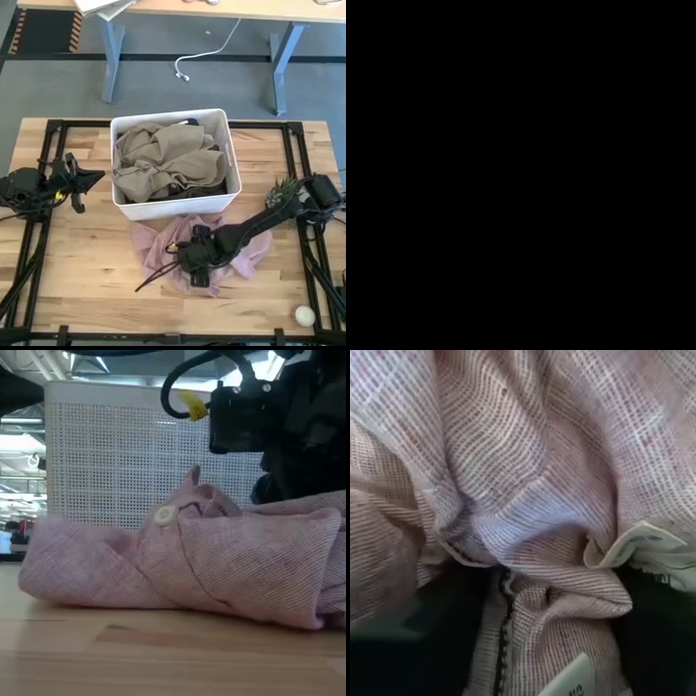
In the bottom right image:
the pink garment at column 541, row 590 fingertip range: 2.6 centimeters
